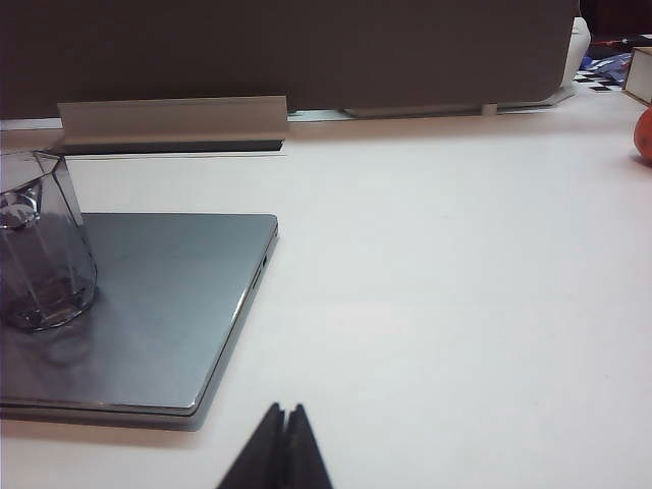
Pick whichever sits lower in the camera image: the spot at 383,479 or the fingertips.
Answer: The spot at 383,479.
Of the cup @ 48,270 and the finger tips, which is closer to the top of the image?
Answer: The cup @ 48,270.
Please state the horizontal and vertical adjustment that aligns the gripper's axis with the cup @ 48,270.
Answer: Left: 17.9 centimeters; down: 9.2 centimeters.
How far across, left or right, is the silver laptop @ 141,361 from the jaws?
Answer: Left: 11.3 centimeters.
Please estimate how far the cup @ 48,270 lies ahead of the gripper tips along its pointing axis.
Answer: About 18.2 centimeters.
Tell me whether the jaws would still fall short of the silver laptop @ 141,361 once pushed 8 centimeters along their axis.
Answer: Yes.
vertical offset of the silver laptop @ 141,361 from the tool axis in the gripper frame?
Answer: Down: 13.2 centimeters.
